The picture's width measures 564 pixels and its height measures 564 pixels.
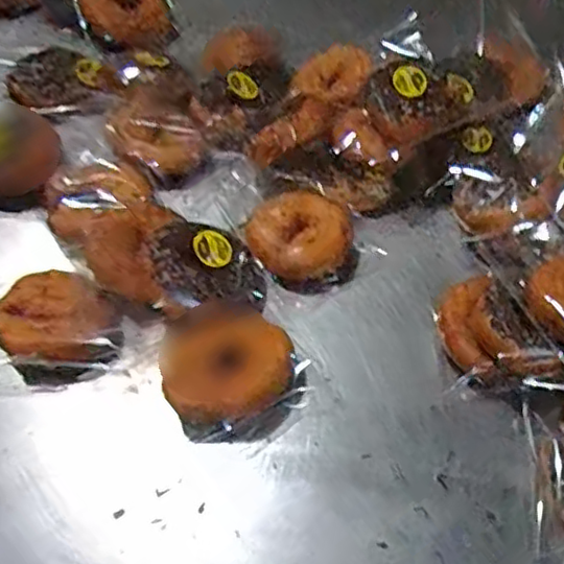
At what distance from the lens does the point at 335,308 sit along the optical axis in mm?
640

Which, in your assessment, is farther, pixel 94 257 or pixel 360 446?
pixel 94 257

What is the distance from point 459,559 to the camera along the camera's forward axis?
0.496m

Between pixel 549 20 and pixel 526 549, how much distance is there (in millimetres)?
827

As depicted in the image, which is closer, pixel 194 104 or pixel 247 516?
pixel 247 516

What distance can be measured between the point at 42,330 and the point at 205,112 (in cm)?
29.8

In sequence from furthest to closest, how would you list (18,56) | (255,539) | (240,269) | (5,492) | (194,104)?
1. (18,56)
2. (194,104)
3. (240,269)
4. (5,492)
5. (255,539)

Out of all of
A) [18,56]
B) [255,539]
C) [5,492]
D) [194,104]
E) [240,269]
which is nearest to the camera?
[255,539]

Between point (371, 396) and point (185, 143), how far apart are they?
359mm

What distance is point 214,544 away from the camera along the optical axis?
0.514 metres

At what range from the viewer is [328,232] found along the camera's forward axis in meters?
0.676

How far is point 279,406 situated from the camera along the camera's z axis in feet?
1.890

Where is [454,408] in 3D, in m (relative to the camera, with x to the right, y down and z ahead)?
(0.147, 0.108, 0.564)

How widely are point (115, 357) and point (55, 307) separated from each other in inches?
3.02

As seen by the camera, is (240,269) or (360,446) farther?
(240,269)

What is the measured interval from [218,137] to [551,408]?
1.496 feet

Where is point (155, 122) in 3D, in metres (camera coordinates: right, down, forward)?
(-0.127, -0.163, 0.775)

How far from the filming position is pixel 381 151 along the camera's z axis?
68.5 centimetres

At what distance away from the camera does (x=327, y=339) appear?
61.5 cm

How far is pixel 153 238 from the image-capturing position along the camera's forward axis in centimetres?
62.4

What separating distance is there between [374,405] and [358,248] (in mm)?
172

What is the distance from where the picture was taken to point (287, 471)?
54.4 centimetres

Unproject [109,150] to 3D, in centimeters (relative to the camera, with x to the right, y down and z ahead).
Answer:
(-17.3, -13.2, 77.1)
